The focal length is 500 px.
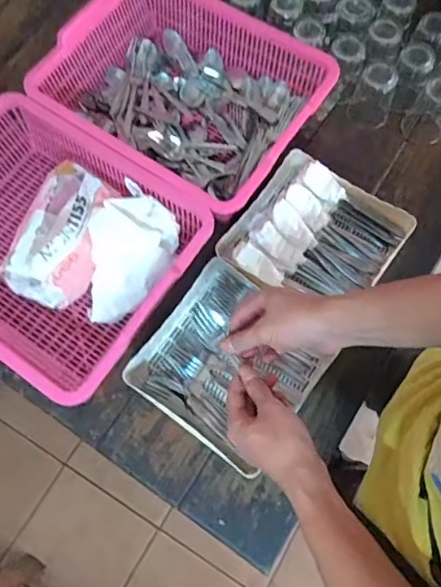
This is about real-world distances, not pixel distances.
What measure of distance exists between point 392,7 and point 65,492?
1316 mm

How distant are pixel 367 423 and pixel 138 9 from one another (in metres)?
1.07

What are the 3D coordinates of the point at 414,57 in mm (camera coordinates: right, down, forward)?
(302, -369, 761)

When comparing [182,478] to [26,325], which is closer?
[182,478]

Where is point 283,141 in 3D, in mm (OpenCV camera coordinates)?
(90, -218, 704)

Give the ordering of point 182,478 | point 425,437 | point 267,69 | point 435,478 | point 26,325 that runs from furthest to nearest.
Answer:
point 267,69
point 26,325
point 182,478
point 425,437
point 435,478

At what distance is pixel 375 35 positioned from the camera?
2.512ft

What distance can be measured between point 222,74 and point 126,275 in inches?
14.54

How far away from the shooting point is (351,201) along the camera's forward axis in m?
0.73

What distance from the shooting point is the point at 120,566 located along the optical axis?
126.9 cm

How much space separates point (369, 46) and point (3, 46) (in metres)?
0.70

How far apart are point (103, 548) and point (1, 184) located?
0.95 meters

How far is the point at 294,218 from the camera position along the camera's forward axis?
71.6 centimetres

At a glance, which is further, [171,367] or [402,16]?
[402,16]

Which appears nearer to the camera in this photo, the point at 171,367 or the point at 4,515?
the point at 171,367

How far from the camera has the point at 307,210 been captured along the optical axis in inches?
28.53

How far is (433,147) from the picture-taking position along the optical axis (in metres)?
0.79

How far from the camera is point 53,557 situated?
126.6cm

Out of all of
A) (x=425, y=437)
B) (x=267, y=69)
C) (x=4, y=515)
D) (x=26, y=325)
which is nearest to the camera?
(x=425, y=437)

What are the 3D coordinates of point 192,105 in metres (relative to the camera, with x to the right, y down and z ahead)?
(-0.047, -0.315, 0.826)

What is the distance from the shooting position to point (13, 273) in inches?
26.57

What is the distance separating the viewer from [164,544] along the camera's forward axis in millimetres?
1287

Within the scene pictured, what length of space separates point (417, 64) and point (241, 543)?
72.4 cm
